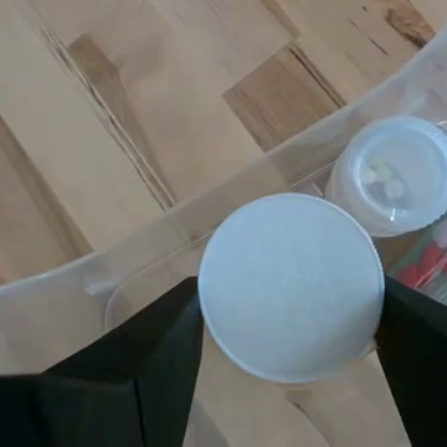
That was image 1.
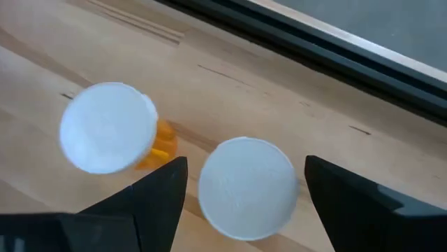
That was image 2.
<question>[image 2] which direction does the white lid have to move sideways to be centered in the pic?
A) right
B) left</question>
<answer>A</answer>
